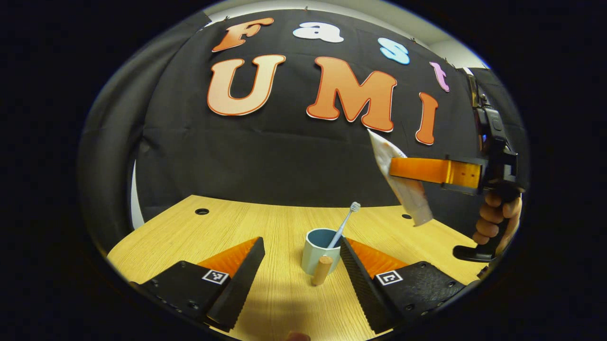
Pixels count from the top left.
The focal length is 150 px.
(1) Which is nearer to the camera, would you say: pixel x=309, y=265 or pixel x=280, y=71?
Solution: Going with pixel x=309, y=265.
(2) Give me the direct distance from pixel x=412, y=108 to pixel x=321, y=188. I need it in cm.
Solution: Close to 59.9 cm.
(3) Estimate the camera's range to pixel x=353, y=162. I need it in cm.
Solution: 61.0 cm.
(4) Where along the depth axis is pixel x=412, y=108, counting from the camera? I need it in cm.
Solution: Close to 48.7 cm.
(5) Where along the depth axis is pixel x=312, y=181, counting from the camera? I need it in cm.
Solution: The depth is 62.0 cm.
